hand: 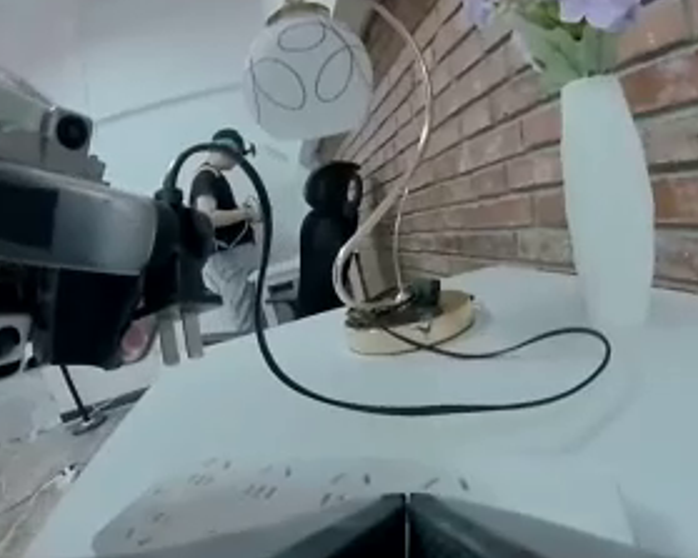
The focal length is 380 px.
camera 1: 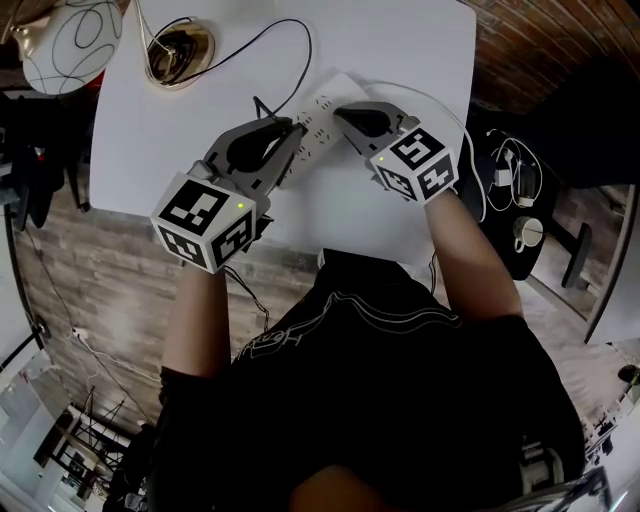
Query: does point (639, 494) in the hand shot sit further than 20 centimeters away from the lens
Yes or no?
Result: No.
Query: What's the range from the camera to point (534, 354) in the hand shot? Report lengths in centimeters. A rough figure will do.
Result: 28 centimeters.
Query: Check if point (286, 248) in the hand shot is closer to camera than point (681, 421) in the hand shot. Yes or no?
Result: No.
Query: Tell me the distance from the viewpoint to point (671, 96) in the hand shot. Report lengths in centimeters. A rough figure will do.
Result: 28 centimeters.
